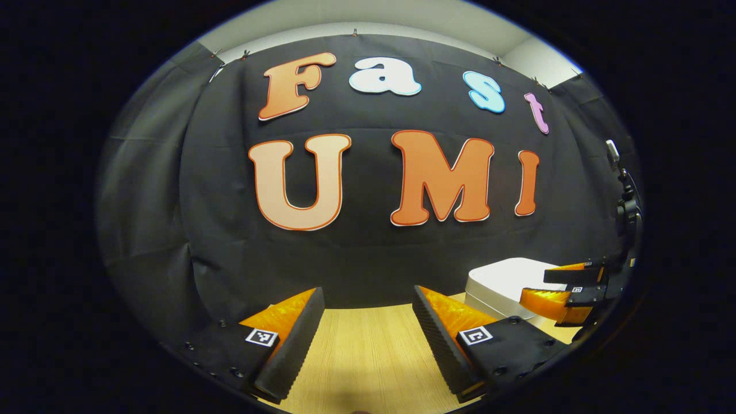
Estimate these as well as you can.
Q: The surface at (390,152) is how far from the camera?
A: 489 millimeters
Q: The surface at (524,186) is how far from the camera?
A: 519 millimeters
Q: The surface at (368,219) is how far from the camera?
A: 516 millimeters
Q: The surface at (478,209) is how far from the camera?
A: 537 millimeters
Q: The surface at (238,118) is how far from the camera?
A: 429 millimeters
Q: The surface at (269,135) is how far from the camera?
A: 451 millimeters
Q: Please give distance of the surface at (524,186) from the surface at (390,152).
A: 552 millimeters
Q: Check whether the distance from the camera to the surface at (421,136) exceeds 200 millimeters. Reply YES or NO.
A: YES
